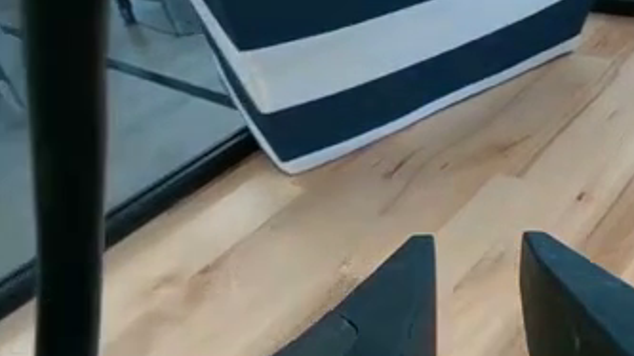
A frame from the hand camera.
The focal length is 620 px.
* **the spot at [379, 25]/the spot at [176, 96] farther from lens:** the spot at [176, 96]
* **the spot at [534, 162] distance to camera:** 488mm
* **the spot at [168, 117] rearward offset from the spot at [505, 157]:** 2411mm
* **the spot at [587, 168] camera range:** 462mm
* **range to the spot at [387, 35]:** 450mm
